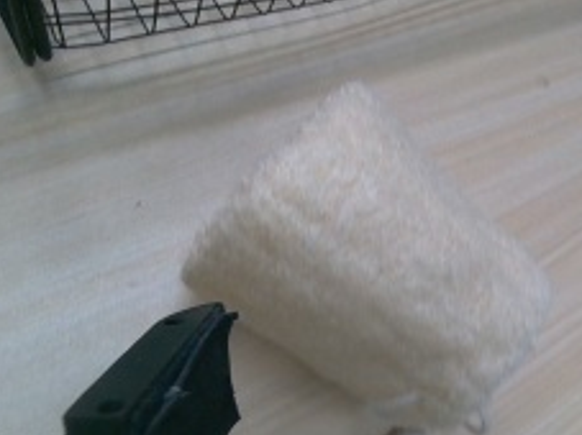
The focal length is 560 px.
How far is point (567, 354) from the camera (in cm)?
20.5
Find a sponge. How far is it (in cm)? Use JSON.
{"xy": [365, 269], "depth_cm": 11.7}
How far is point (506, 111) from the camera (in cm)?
22.4
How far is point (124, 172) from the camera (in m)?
0.162
